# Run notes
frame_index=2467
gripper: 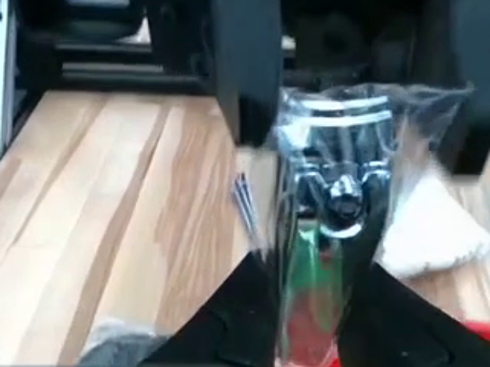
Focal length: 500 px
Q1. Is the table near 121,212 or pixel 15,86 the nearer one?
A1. the table near 121,212

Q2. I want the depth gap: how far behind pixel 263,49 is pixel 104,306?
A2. about 279 millimeters

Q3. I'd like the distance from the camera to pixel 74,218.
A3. about 415 millimeters

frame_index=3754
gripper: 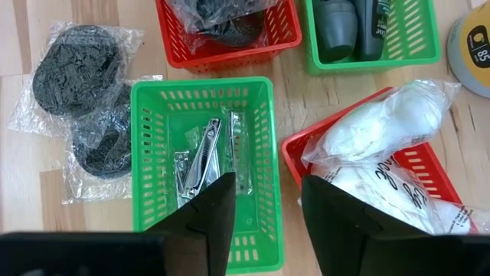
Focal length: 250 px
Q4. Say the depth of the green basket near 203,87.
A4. about 206 millimeters

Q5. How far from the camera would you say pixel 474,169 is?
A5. about 266 millimeters

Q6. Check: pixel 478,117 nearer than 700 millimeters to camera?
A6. yes

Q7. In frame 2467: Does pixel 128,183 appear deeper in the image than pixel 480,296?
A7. yes

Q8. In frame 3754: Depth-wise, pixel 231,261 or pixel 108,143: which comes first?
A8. pixel 231,261

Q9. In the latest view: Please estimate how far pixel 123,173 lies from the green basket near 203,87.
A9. about 117 millimeters

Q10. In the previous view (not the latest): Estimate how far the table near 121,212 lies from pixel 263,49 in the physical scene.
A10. about 361 millimeters

